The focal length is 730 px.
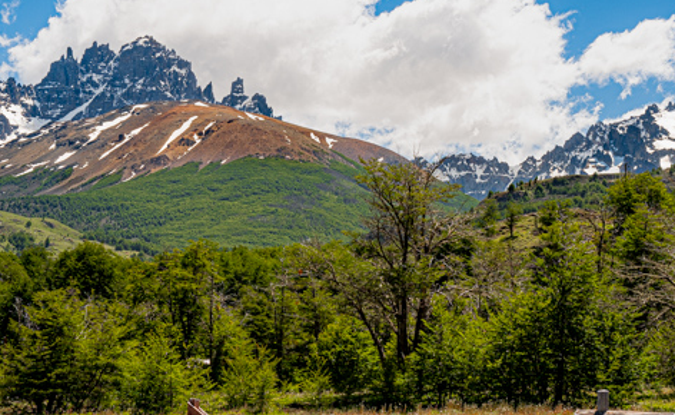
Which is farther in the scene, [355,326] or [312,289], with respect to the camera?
[312,289]

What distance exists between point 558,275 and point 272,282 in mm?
42526

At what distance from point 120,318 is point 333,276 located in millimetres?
27875

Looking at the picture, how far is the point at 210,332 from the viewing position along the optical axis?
68161 millimetres

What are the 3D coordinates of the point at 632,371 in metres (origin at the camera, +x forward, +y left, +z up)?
(37.60, -15.20, -8.52)

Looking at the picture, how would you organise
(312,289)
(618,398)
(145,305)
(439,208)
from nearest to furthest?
(618,398)
(439,208)
(312,289)
(145,305)

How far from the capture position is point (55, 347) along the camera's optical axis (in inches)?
1940

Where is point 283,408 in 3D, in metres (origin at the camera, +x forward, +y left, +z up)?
(40.60, 3.05, -11.46)

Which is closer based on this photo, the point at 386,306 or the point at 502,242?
the point at 386,306

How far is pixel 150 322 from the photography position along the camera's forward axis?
70.9m

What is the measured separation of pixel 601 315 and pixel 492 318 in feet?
18.5

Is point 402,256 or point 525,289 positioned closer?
point 402,256

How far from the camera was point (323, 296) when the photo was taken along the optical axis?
56742mm

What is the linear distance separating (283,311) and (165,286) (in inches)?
579

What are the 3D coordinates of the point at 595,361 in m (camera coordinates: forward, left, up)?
(37.29, -13.17, -7.94)

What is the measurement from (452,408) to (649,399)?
12873 mm

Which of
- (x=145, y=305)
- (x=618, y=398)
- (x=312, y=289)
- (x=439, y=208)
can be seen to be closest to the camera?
(x=618, y=398)

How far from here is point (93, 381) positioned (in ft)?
162

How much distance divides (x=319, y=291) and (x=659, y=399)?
26.6 metres

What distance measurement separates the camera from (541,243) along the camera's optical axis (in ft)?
262

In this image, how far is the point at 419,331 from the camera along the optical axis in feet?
139

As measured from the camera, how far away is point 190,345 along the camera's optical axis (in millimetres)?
69425

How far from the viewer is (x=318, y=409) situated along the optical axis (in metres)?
39.0
